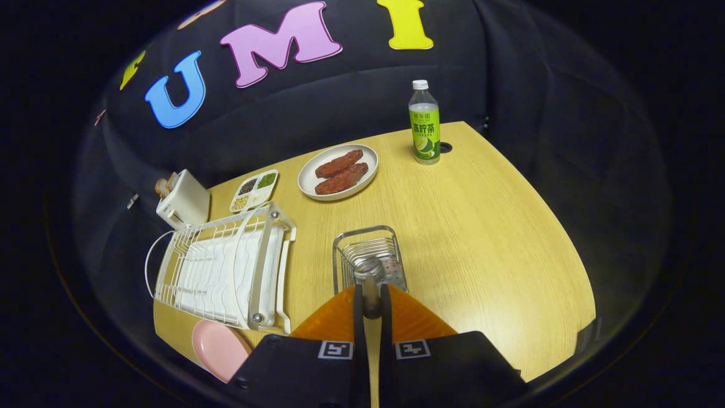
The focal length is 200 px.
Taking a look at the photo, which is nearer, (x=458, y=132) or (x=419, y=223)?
(x=419, y=223)

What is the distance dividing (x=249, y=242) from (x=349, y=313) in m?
0.358

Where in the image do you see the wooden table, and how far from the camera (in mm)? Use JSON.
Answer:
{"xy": [487, 242], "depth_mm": 266}

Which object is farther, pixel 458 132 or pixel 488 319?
pixel 458 132

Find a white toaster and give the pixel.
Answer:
(181,199)

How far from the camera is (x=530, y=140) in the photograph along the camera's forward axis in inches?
19.97

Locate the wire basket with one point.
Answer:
[344,248]

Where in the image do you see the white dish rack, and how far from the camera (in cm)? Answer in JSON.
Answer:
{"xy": [225, 273], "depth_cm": 32.9}

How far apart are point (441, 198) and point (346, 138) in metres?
0.434

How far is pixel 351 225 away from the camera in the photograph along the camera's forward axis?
360mm

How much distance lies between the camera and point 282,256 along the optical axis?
335mm

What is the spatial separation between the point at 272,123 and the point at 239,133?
0.133 m

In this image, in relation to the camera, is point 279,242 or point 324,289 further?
point 279,242

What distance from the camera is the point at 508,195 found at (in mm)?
311

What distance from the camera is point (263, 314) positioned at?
25.8 centimetres

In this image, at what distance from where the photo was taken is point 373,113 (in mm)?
599

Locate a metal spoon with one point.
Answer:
[369, 272]

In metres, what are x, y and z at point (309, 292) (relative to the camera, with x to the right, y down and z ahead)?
(-0.083, 0.156, 0.280)

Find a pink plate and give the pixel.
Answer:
[218, 347]

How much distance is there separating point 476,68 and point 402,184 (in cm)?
60.9

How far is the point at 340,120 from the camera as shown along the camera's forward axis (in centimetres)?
60.6

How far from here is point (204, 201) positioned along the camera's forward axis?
1.798 feet

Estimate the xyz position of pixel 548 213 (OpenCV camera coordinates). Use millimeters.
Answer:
(332, 17, 254)
